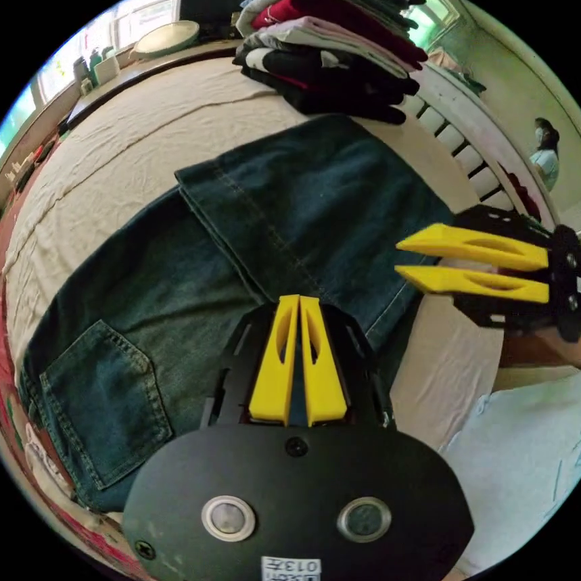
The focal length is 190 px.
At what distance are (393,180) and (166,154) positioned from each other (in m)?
0.309

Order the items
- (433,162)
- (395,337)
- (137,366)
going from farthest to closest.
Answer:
(433,162)
(395,337)
(137,366)

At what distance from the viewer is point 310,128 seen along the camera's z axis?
0.204m

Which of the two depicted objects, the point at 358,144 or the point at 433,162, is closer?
the point at 358,144

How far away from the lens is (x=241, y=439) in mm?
45

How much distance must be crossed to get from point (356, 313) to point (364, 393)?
0.359 feet

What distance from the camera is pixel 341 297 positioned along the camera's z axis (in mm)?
166

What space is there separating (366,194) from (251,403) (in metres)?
0.228

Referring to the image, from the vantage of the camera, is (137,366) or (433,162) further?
(433,162)

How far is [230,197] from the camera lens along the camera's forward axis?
0.158 meters

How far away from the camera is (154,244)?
15.3 cm

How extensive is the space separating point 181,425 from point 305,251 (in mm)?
185

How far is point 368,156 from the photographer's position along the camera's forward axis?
211mm

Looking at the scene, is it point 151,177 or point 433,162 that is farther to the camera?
point 433,162

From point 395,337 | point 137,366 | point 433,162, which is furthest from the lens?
point 433,162

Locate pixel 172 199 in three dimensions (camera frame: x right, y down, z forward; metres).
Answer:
(-0.118, -0.091, 0.157)

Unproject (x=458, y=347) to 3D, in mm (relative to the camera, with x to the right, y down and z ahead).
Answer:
(245, 81, 201)

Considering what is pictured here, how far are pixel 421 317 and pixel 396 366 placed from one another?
0.076m

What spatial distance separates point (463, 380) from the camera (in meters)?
0.191

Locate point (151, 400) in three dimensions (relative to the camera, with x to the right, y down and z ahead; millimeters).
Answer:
(-117, 88, 116)

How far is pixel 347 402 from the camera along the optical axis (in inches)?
2.41

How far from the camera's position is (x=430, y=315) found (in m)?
0.200

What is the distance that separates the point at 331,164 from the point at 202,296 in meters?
0.205
